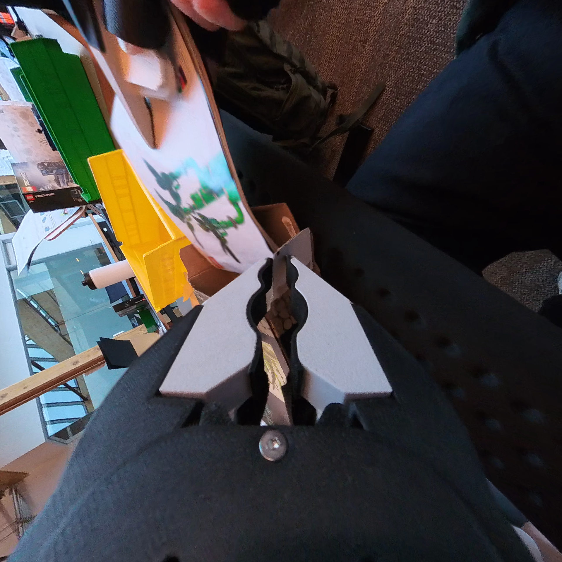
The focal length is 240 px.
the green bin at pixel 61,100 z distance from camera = 0.483 m
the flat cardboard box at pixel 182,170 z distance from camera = 0.185 m
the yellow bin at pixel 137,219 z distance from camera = 0.564 m
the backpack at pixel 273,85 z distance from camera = 0.611 m
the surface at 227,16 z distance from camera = 0.116 m
